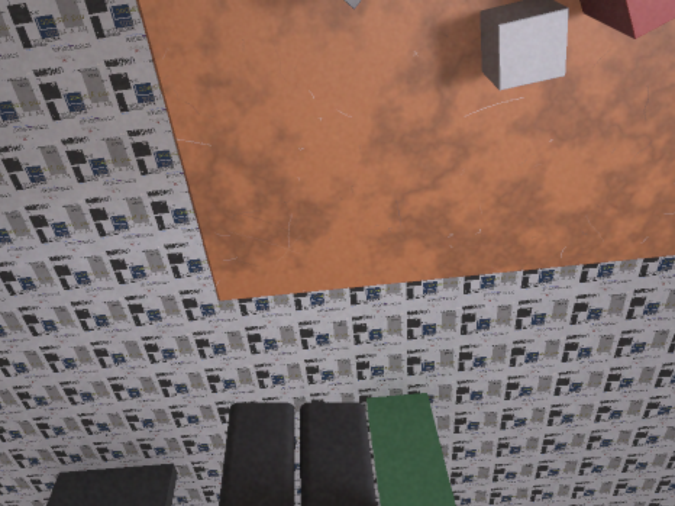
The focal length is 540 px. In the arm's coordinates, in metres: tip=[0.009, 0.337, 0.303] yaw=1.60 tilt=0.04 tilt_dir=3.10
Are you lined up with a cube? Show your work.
Cube: pixel (523, 42)
Going straight down, the gripper lands at: (295, 76)
Error right in the picture ≈ 0.113 m
Error up in the picture ≈ 0.026 m
Picture right, in the arm's axes = (cos(yaw), sin(yaw)) = (cos(1.60), sin(1.60)) = (-0.029, 1.000)
Picture up, in the arm's axes = (-sin(yaw), cos(yaw)) = (-1.000, -0.029)
Move = error right * picture right + error up * picture up = 0.113 * (-0.029, 1.000) + 0.026 * (-1.000, -0.029) = (-0.029, 0.112) m
New position = tip + move = (0.009, 0.337) + (-0.029, 0.112) = (-0.020, 0.449) m
Length of the move = sqrt((-0.029)^2 + 0.112^2) = 0.116 m
Lined up (within 0.02 m)? 0.116 >= 0.02, so no
